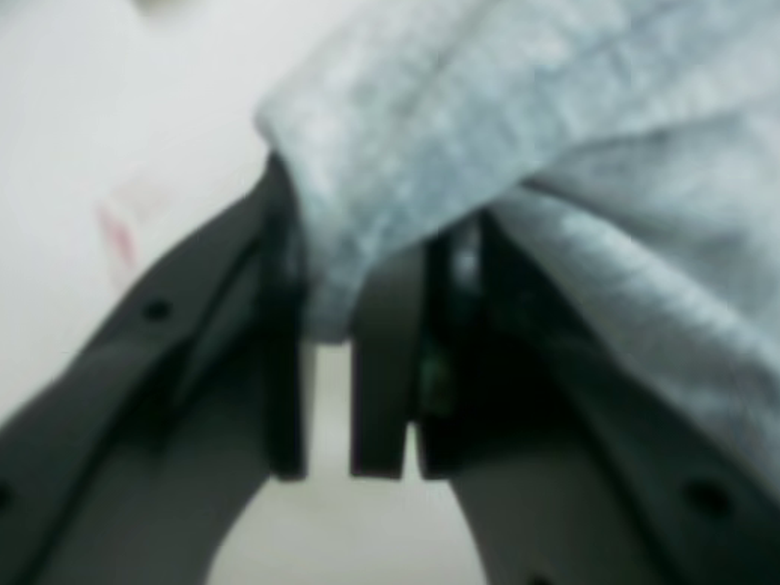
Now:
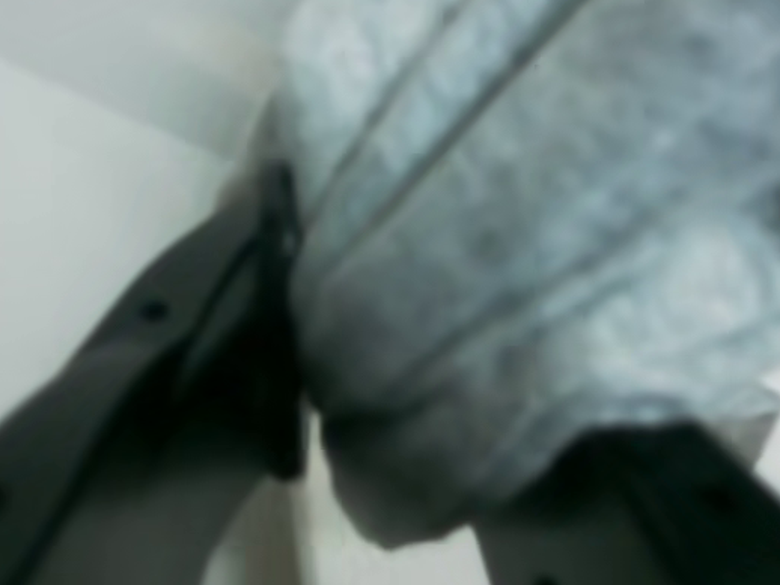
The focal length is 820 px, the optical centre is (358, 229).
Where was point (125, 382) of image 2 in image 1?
on the gripper
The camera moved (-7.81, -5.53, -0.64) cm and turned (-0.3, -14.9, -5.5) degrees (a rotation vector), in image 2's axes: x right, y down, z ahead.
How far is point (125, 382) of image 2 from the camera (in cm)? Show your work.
Same point in image 1: it moves with the camera, so can't triangulate
Depth by eye ~ 7.5 cm
